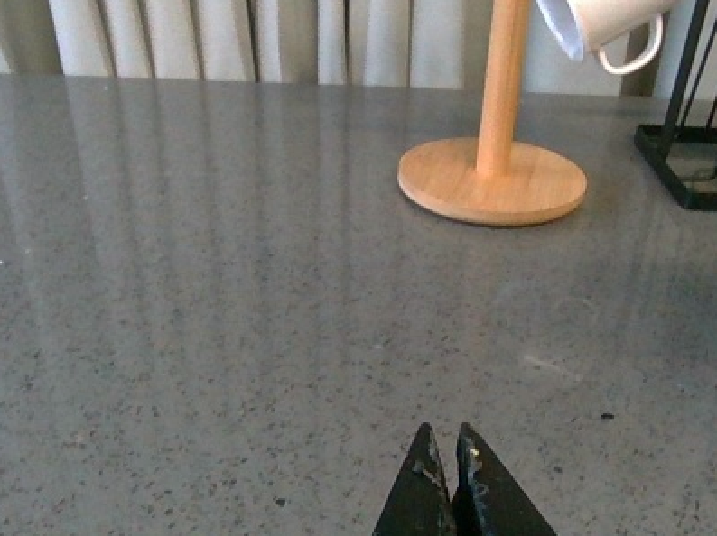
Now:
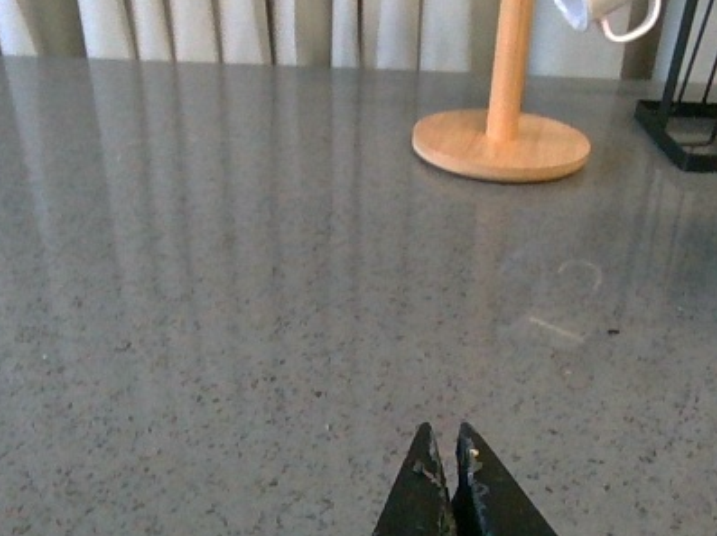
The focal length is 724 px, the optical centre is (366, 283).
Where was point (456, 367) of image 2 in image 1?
hidden
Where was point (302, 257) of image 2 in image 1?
[273, 322]
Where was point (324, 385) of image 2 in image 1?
[288, 490]
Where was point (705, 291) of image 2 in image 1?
[707, 361]
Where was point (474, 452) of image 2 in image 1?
on the gripper
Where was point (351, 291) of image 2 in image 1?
[324, 365]
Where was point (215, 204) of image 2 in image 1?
[185, 255]
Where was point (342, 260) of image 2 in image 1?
[316, 326]
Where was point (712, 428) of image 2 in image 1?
out of view
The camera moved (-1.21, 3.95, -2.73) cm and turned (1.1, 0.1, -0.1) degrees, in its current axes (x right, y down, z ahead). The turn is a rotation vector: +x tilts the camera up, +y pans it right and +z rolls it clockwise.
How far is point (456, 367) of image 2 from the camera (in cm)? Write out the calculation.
In image 1: hidden, so can't triangulate
Depth by eye ≈ 29.9 cm
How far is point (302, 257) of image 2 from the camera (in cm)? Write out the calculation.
In image 1: (273, 322)
Lens distortion: small
Corrected for the turn = (273, 322) rotated by (-1.1, -0.1, 0.1) degrees = (272, 336)
Shift in y = 336 − 257 = 79 px
Pixels from centre = 336 − 283 = 53 px
Depth = (focal length × move down − pixels from centre × move ahead) / shift = (724 × 3.95 − 53 × (-2.73)) / 79 = (2859.8 − (-144.69)) / 79 = 3004.49 / 79 = 38.0 cm
